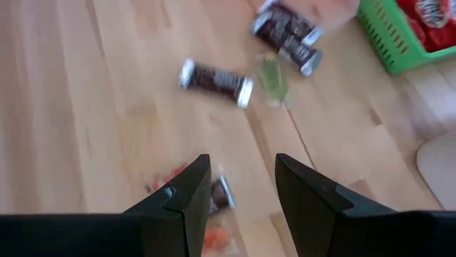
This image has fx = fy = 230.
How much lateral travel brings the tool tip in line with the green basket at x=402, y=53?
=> 159 mm right
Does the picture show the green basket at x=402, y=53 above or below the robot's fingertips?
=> above
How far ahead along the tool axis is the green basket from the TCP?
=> 136 mm
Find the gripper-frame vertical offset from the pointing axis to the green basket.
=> 44 mm up
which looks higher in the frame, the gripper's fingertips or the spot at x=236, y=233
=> the gripper's fingertips
